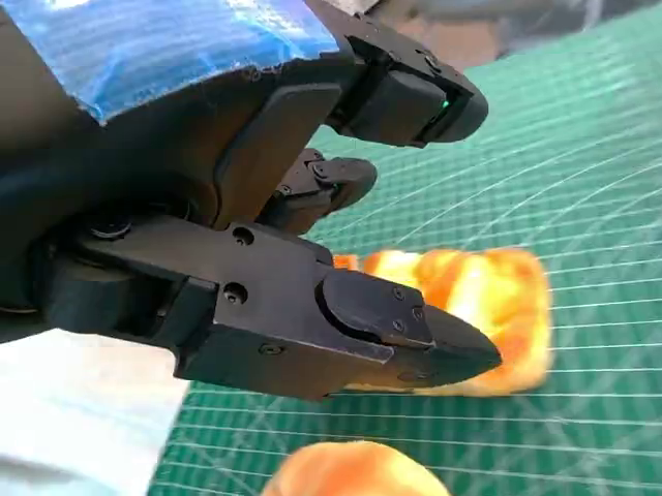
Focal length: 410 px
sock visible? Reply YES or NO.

NO

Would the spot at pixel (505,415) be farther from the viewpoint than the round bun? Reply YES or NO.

YES

